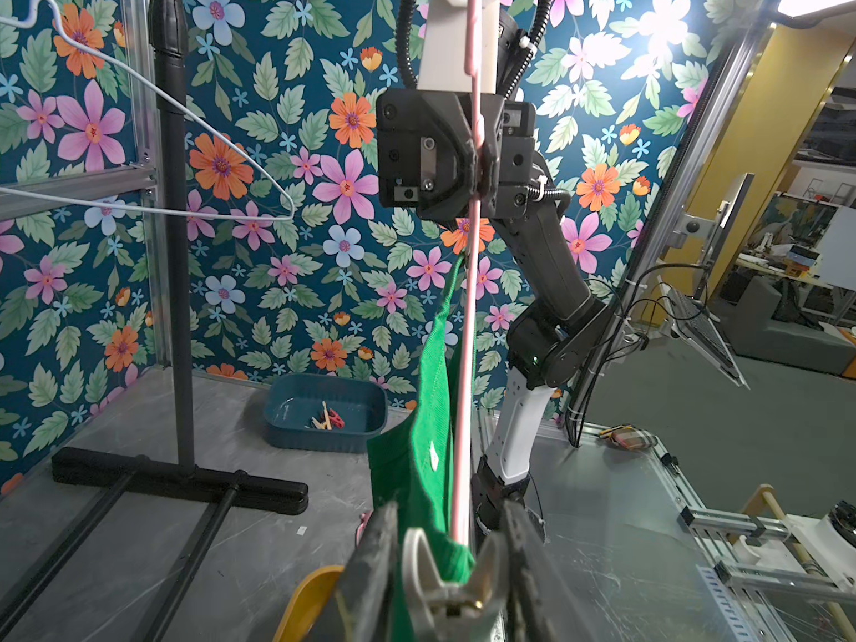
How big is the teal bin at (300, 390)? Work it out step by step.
Real size ≈ 25.7 cm
Opposite edges: (265, 408), (386, 417)
Size in the image = √((386 - 265)² + (417 - 408)²) = 121 px
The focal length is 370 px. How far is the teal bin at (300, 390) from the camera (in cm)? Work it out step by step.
Depth = focal length × real size / size in the image = 370 × 25.7 / 121 = 78.6 cm
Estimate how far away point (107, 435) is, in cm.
68.5
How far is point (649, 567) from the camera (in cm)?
73.5
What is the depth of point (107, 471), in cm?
60.0
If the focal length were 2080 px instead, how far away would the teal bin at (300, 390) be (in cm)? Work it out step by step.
Depth = focal length × real size / size in the image = 2080 × 25.7 / 121 = 441.8 cm
